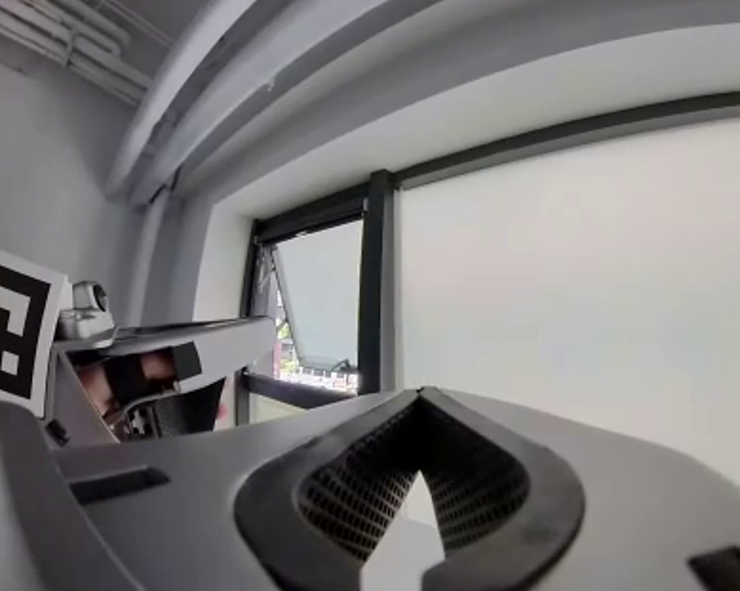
### What's the z-distance of the surface at (389, 158) from the camera (centimeters)?
97.1 cm.

### What's the z-distance of the surface at (194, 206) from the camera (centimeters)?
168.7 cm.

### What's the z-distance of the surface at (282, 337) from the camera (centimeters)?
167.6 cm.

### What's the z-distance of the surface at (236, 350) from the camera (centimeters)?
16.5 cm.

### What's the z-distance of the surface at (219, 120) from the camera (centimeters)?
101.6 cm.

### What's the z-distance of the surface at (446, 162) from the camera (centimeters)?
92.3 cm.

### What distance is there between the surface at (282, 337) and the surface at (219, 120) (centimeters)?
115.6 cm.

